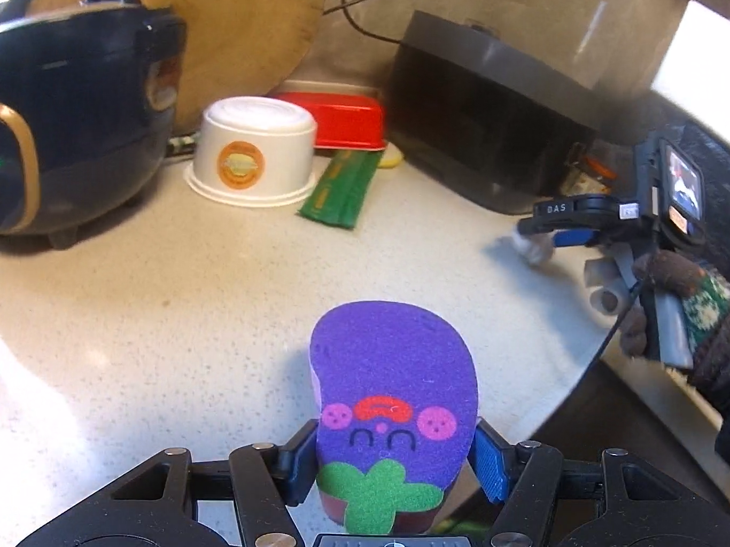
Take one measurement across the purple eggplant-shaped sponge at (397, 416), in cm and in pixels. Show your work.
Physical span ≈ 5.0 cm
Edge pixels: (318, 421), (477, 412)
Apparent span = sqrt((477 - 318)^2 + (421 - 412)^2) = 159 px
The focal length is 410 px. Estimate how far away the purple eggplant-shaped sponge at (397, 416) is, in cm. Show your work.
Depth = focal length * physical span / apparent span = 410 * 5.0 / 159 = 12.9 cm
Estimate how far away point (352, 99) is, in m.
0.476
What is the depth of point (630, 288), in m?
0.321
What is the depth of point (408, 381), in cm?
13.1
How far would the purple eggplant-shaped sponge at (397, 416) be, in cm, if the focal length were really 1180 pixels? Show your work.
Depth = focal length * physical span / apparent span = 1180 * 5.0 / 159 = 37.1 cm
